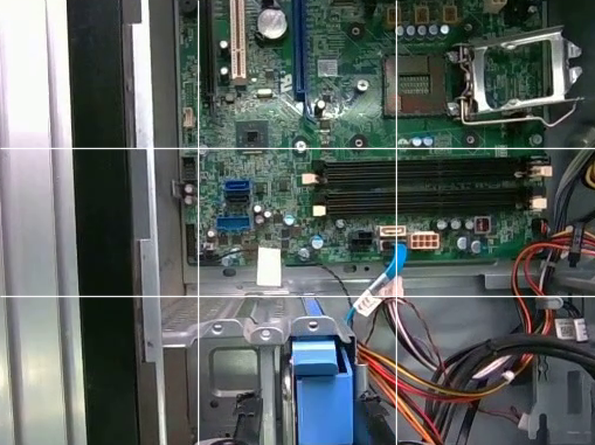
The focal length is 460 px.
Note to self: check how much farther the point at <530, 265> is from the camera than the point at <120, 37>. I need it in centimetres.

~17 centimeters

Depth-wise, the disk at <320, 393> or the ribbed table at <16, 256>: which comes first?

the disk

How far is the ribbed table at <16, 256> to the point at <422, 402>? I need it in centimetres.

~30 centimeters

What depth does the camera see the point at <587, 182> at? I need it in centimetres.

~30 centimeters

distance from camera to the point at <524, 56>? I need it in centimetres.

~32 centimeters

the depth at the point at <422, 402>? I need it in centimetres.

~30 centimeters

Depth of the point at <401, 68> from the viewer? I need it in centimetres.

~32 centimeters

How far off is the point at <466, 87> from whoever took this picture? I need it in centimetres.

~31 centimeters

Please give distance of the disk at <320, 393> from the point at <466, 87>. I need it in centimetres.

~23 centimeters

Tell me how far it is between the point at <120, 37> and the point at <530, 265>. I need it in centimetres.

~29 centimeters

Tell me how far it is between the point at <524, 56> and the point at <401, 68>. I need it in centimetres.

~8 centimeters

